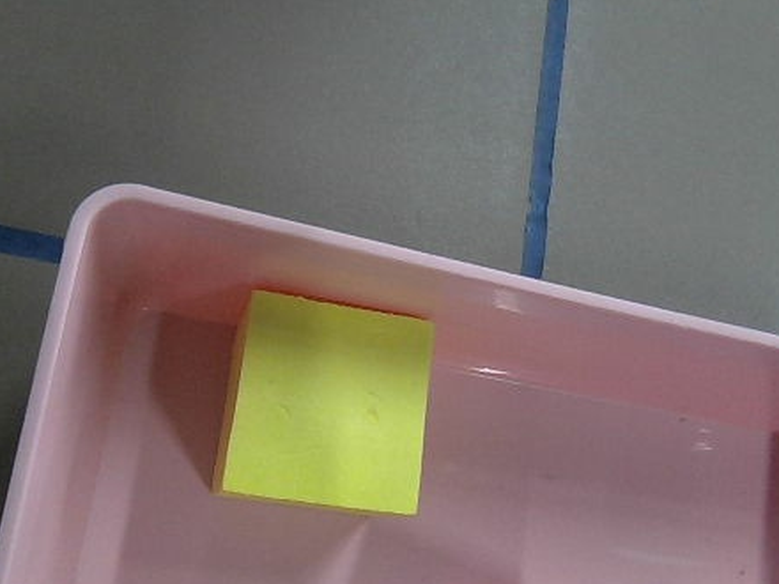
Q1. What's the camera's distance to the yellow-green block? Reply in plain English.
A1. Its depth is about 26.0 cm.

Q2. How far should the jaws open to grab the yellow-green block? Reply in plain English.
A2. It measures about 6.3 cm.

